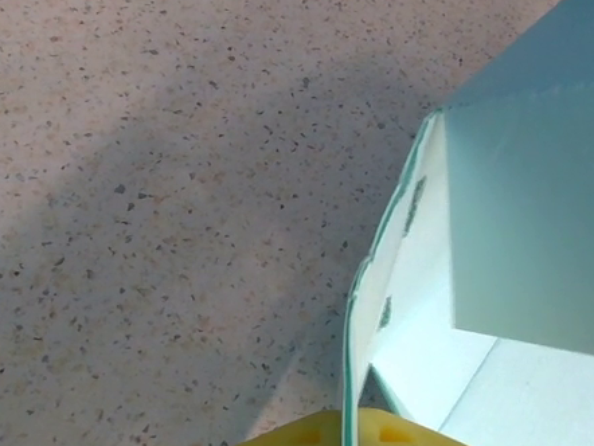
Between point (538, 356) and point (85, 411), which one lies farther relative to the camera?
point (538, 356)

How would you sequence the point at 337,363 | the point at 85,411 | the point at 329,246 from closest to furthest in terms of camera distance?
the point at 85,411, the point at 337,363, the point at 329,246

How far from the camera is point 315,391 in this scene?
196 mm

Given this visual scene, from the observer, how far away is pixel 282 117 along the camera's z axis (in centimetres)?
25.7

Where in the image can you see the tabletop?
(114, 195)

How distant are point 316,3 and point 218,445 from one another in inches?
9.46

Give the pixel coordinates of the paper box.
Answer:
(544,262)

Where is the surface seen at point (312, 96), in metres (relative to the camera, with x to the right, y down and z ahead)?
(0.008, -0.064, 0.268)

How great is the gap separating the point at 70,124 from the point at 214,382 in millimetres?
125

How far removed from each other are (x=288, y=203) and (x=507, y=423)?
0.428ft

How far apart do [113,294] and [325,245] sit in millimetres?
87

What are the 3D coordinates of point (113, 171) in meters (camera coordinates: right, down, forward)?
(-0.075, -0.021, 0.223)

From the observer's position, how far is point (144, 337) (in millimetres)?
193

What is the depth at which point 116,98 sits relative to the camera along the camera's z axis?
0.241m

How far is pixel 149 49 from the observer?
0.259 m

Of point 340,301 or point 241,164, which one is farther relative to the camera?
point 241,164

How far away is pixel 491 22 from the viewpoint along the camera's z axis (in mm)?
335

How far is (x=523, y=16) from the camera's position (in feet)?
1.140

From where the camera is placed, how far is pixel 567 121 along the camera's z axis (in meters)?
0.084
